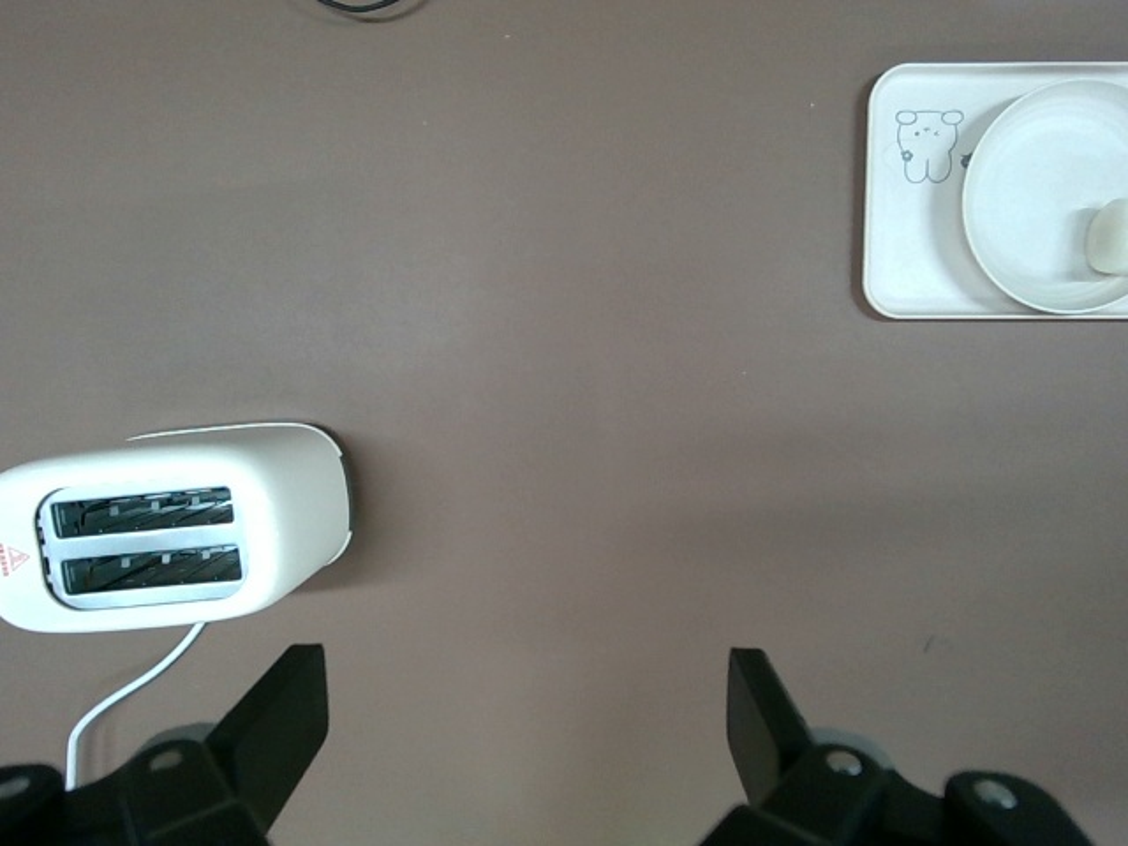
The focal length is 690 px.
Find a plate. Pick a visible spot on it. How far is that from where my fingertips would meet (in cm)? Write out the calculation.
Where the fingertips would meet: at (526, 688), depth ≈ 16.4 cm
Plate: at (1047, 166), depth ≈ 60.6 cm
Ahead = object depth − fingertip depth = 60.6 − 16.4 = 44.2 cm
Right of the fingertips ≈ 43.8 cm
Down from the fingertips ≈ -29.9 cm
Total distance = √(ahead² + right² + down²) = √(44.2² + 43.8² + (-29.9)²) = 69.0 cm
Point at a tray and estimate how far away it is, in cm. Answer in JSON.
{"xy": [922, 274], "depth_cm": 61.4}
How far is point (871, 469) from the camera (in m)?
0.63
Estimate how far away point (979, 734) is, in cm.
65.3
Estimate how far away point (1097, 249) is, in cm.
60.4
